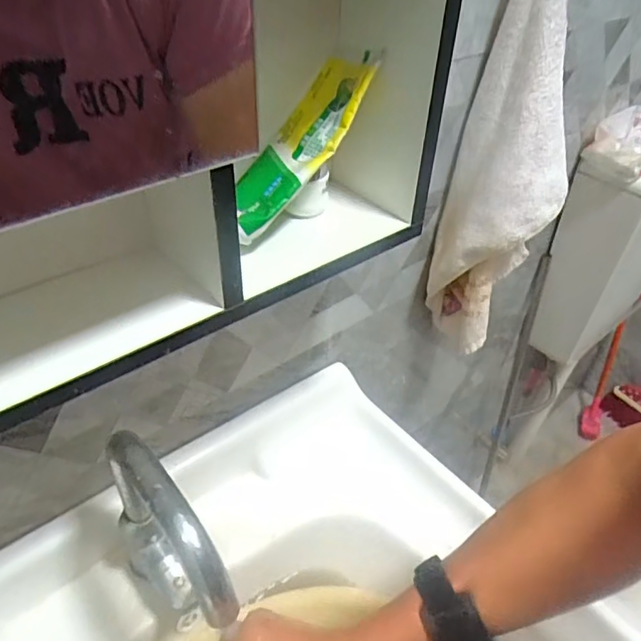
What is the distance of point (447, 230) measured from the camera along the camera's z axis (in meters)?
0.684

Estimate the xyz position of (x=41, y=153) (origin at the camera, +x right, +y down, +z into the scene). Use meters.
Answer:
(-0.285, -0.170, 0.563)

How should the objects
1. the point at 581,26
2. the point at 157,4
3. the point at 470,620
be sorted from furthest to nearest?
the point at 581,26
the point at 157,4
the point at 470,620

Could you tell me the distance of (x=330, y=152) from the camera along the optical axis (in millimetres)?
424

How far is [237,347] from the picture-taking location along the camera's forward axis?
0.588m

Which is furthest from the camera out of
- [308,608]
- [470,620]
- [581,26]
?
[581,26]

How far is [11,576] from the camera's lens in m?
0.516

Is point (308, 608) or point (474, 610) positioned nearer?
point (474, 610)

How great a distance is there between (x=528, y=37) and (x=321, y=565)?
0.602 m

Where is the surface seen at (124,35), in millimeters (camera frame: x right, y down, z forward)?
(-178, -259, 501)

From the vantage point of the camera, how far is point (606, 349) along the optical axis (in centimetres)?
158.4

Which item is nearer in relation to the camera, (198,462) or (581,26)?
(198,462)

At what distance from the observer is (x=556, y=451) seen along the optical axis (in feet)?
5.531

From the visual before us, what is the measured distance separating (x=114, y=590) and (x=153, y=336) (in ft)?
1.085

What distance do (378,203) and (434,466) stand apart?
1.014 feet

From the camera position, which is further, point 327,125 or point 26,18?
point 26,18

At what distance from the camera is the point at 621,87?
2.881 feet

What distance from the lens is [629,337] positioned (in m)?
1.529

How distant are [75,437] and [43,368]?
0.628ft

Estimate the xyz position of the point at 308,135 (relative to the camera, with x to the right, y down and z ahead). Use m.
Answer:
(-0.009, -0.145, 0.433)

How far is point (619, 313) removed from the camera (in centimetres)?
111.5

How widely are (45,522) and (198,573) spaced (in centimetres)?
26.0

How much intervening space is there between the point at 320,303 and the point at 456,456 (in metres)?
0.791
